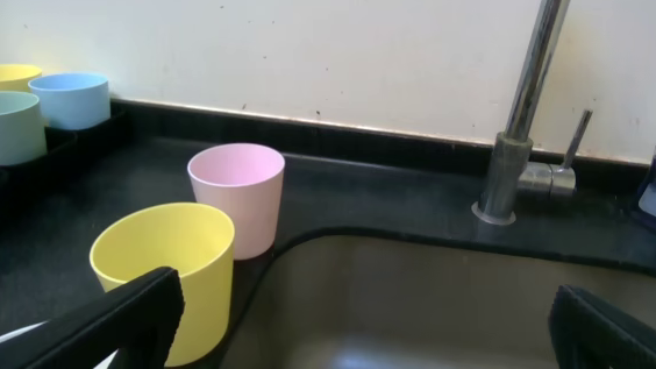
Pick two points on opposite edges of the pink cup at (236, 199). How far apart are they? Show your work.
Real size ≈ 6.8 cm
Edge pixels: (196, 195), (278, 205)
Apparent size = √((278 − 196)² + (205 − 195)²) = 83 px
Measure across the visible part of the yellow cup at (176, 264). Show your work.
Real size ≈ 9.8 cm
Edge pixels: (133, 213), (226, 325)
Apparent size = √((226 − 133)² + (325 − 213)²) = 146 px
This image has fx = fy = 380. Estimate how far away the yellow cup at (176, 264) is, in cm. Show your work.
Depth = focal length × real size ÷ apparent size = 380 × 9.8 ÷ 146 = 25.5 cm
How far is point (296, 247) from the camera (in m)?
0.375
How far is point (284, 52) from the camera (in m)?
0.507
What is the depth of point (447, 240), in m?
0.403
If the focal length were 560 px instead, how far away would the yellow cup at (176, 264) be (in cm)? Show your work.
Depth = focal length × real size ÷ apparent size = 560 × 9.8 ÷ 146 = 37.6 cm
